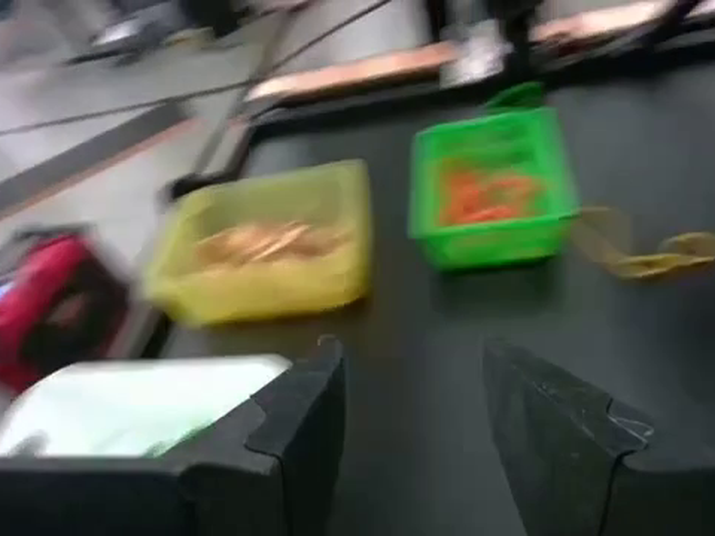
Between the spot at x=146, y=375 and the spot at x=532, y=151, the object deeper in the scene is the spot at x=532, y=151.
Between the spot at x=407, y=268 and the spot at x=107, y=96, the object deeper in the scene is the spot at x=107, y=96.
Between the spot at x=343, y=307 and the spot at x=93, y=73, the object deeper in the scene is the spot at x=93, y=73.
The camera sees the spot at x=630, y=343 at a depth of 32.4 cm.
The distance of the spot at x=107, y=96 from the spot at x=532, y=151 is about 393.5 cm.
Measured in 3D, the distance from the spot at x=146, y=375 to the spot at x=93, y=73 is 464.8 cm.
